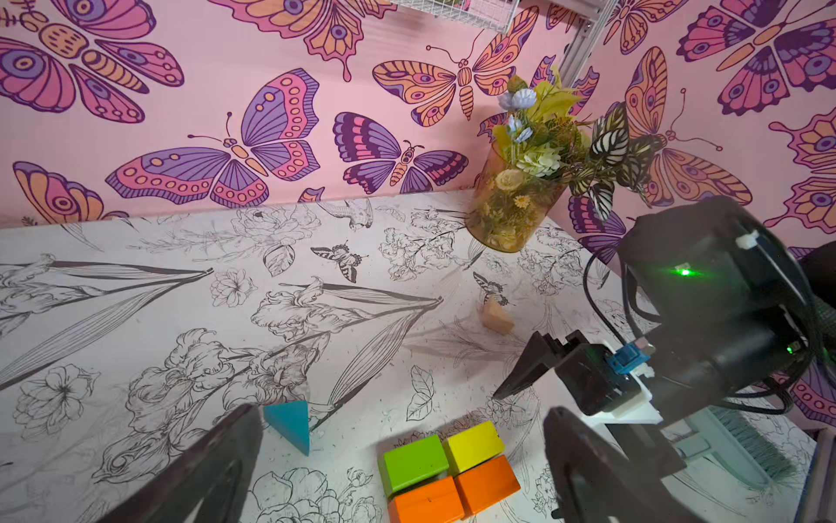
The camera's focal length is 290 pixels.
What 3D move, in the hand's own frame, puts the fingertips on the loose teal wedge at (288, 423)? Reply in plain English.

In the end effector's frame, the offset from the fingertips to the loose teal wedge at (288, 423) is 10.9 centimetres left, 16.9 centimetres down and 11.9 centimetres forward.

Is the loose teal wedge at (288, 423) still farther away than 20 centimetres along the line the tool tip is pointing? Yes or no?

no

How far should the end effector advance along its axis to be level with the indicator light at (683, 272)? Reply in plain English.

That'd be 10.7 centimetres.

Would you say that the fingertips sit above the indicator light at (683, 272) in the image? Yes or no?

No.

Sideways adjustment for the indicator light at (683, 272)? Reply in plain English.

Roughly 18.6 centimetres right for the indicator light at (683, 272).

